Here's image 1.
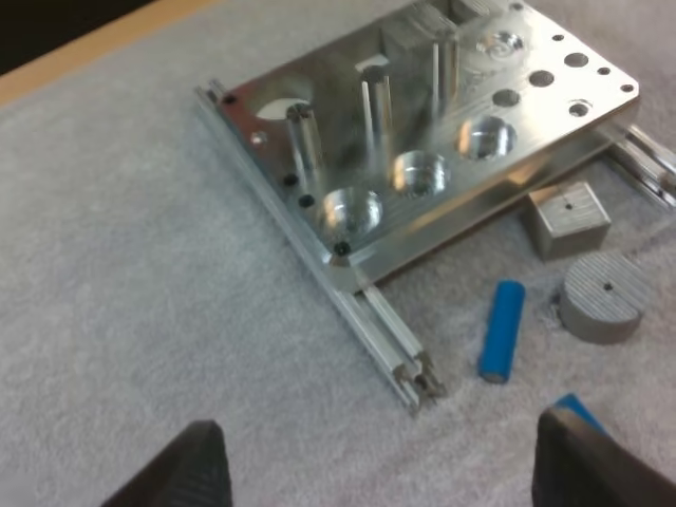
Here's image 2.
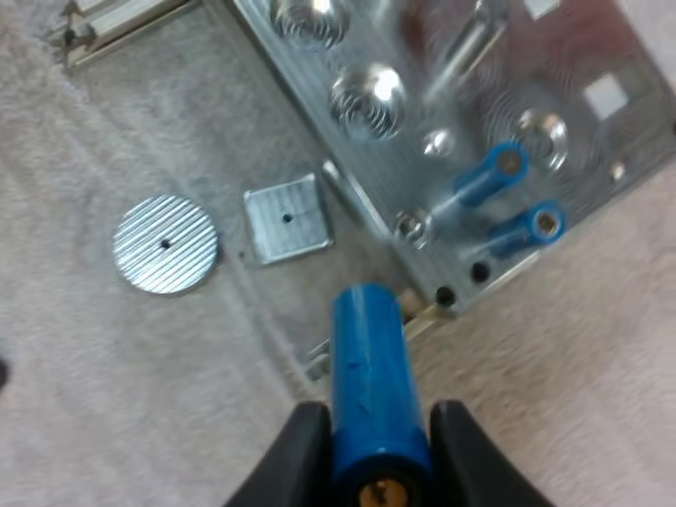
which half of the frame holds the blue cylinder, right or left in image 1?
Right

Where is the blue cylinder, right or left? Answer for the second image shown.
Right

